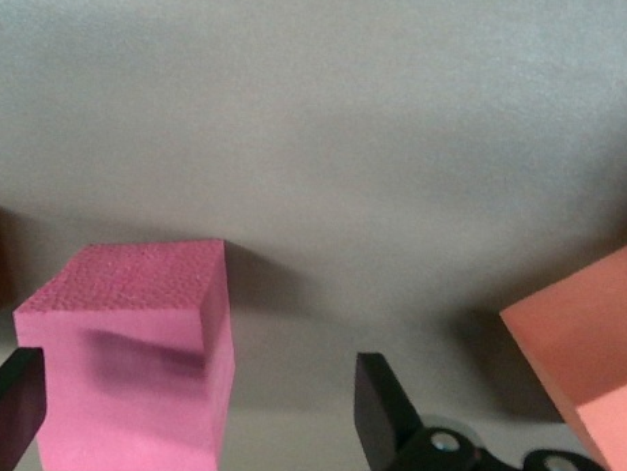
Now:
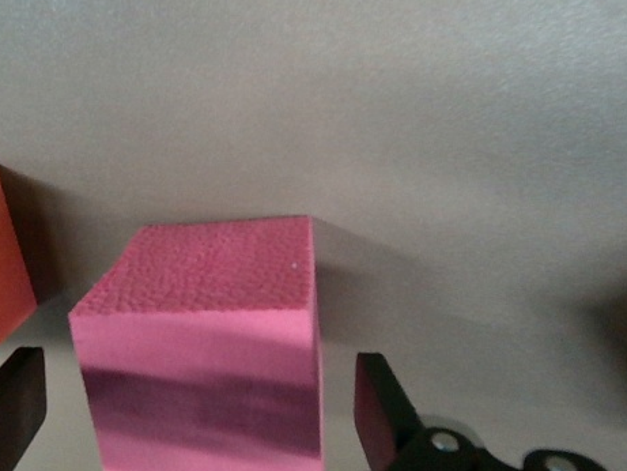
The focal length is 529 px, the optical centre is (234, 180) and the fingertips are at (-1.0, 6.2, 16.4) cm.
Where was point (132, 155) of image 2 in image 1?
[78, 185]
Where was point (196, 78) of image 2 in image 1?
[136, 120]
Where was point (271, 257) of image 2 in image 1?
[182, 271]
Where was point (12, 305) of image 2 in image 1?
out of view
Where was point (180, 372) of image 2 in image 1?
[100, 358]
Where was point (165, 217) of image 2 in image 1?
[103, 238]
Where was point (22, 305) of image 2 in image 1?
out of view
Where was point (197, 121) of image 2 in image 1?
[135, 157]
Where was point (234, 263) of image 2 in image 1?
[152, 274]
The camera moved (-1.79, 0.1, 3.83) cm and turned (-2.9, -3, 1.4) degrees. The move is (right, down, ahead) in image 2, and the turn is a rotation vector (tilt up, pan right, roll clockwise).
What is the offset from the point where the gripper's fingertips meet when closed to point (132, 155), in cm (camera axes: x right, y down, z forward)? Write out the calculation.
In image 1: (78, 185)
Lens distortion: small
With the camera's turn undone = (78, 185) rotated by (2.9, 3, -1.4) degrees = (107, 162)
Parallax in x = 107 - 132 = -25 px
Pixels from centre = 107 - 234 = -127 px
Depth = (focal length × move right - pixels from centre × move ahead) / parallax = (529 × (-1.79) - (-127) × 3.83) / (-25) = (-946.91 - (-486.41)) / (-25) = -460.5 / (-25) = 18.4 cm
Right of the camera = (x - centre x) × depth / focal length = (132 - 234) × 18.4 / 529 = -3.5 cm
Down from the camera = (y - centre y) × depth / focal length = (155 - 180) × 18.4 / 529 = -0.9 cm
From the fingertips = (right, down, depth) - fingertips = (-3.5, -0.9, 18.4) - (-1.0, 6.2, 16.4) = (-2.5, -7.1, 2.0) cm
Between the fingers? no
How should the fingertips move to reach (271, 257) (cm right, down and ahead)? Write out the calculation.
In image 1: (182, 271)
Lens distortion: small
With the camera's turn undone = (182, 271) rotated by (2.9, 3, -1.4) degrees = (212, 244)
Parallax in x = 212 - 271 = -59 px
Pixels from centre = 212 - 234 = -22 px
Depth = (focal length × move right - pixels from centre × move ahead) / parallax = (529 × (-1.79) - (-22) × 3.83) / (-59) = (-946.91 - (-84.26)) / (-59) = -862.65 / (-59) = 14.6 cm
Right of the camera = (x - centre x) × depth / focal length = (271 - 234) × 14.6 / 529 = 1.0 cm
Down from the camera = (y - centre y) × depth / focal length = (257 - 180) × 14.6 / 529 = 2.1 cm
From the fingertips = (right, down, depth) - fingertips = (1.0, 2.1, 14.6) - (-1.0, 6.2, 16.4) = (2.0, -4.1, -1.8) cm
Between the fingers? no
